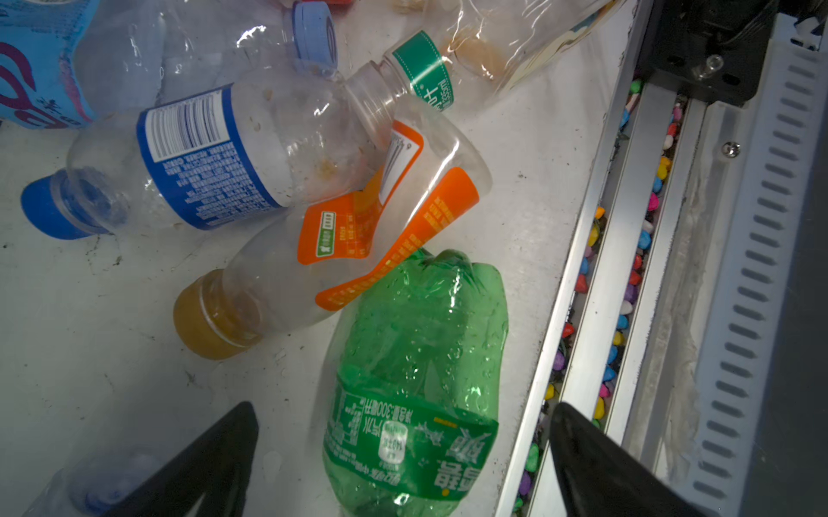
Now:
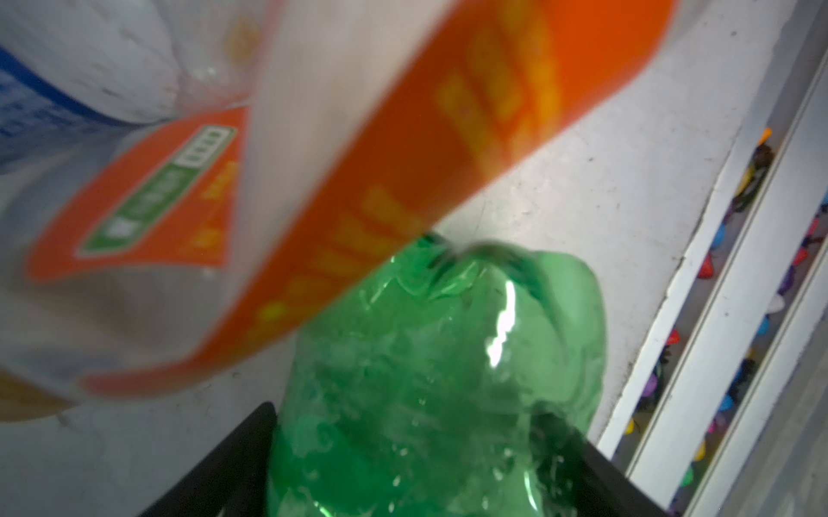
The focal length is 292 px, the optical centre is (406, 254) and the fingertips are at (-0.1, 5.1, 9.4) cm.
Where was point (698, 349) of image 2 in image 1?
[584, 336]
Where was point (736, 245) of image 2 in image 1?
[594, 272]
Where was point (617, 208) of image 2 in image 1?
[520, 249]
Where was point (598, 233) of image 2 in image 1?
[511, 263]
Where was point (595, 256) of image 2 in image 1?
[511, 276]
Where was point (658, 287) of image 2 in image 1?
[550, 294]
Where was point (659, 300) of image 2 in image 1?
[551, 302]
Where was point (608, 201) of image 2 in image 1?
[515, 246]
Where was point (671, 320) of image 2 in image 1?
[563, 317]
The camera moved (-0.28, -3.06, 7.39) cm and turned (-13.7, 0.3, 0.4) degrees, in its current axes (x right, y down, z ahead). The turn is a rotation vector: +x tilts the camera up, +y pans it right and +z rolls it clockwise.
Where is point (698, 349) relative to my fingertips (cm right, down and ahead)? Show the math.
Match in image 1: (584, 336)
Lens distortion: small
Corrected for the turn = (584, 336) rotated by (13.7, -0.3, -0.4) degrees = (576, 263)
Shift in x = 576 - 698 = -122 px
Pixels from centre = 576 - 406 = 170 px
Depth = (focal length * move right - pixels from centre * move ahead) / shift = (292 * (-0.28) - 170 * 7.39) / (-122) = (-81.76 - 1256.3) / (-122) = -1338.06 / (-122) = 11.0 cm
Right of the camera ~ 11.1 cm
Down from the camera ~ 3.4 cm
Offset = (right, down, depth) - fingertips = (11.1, 3.4, 11.0) - (-0.1, 5.1, 9.4) = (11.2, -1.7, 1.6) cm
Between the fingers? no
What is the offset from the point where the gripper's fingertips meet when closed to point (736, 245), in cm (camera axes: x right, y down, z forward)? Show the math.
Match in image 1: (594, 272)
Lens distortion: small
Corrected for the turn = (594, 272) rotated by (13.7, -0.3, -0.4) degrees = (594, 200)
Shift in x = 594 - 736 = -142 px
Pixels from centre = 594 - 406 = 188 px
Depth = (focal length * move right - pixels from centre * move ahead) / shift = (292 * (-0.28) - 188 * 7.39) / (-142) = (-81.76 - 1389.32) / (-142) = -1471.08 / (-142) = 10.4 cm
Right of the camera = (x - centre x) * depth / focal length = (736 - 406) * 10.4 / 292 = 11.8 cm
Down from the camera = (y - centre y) * depth / focal length = (245 - 254) * 10.4 / 292 = -0.3 cm
Offset = (right, down, depth) - fingertips = (11.8, -0.3, 10.4) - (-0.1, 5.1, 9.4) = (11.9, -5.4, 1.0) cm
Between the fingers? no
